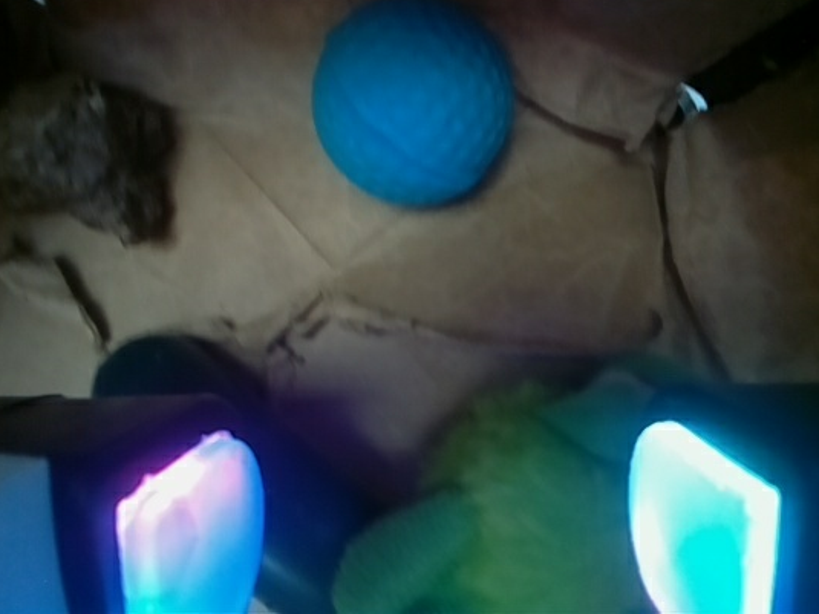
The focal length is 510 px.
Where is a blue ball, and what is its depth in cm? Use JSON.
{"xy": [414, 89], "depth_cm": 8.8}
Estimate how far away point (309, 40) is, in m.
0.116
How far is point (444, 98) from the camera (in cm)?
8.8
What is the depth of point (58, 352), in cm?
10.5
